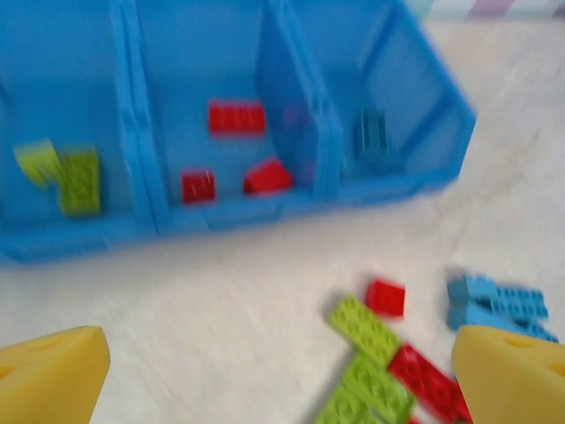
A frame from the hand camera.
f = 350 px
Query: Could you estimate how far the blue brick at 372,133 is from the camera, in millimetres? Number only.
Result: 412
Query: Need depth of the point at 470,116 from the camera. (Unit: millimetres) Number only.
Result: 328
Query: Is the point at 219,385 set back farther from the camera than the point at 277,61? Yes or no?
Result: no
Query: Depth estimate for the point at 175,63, please. (Unit: millimetres) Number only.
Result: 409
Query: Has the point at 126,235 got more than 700 millimetres of space between it and the camera? Yes or no?
Result: no
Query: Calculate the distance from the point at 175,63 to the blue brick at 372,133. (Unit: millimetres) Number only.
Result: 250
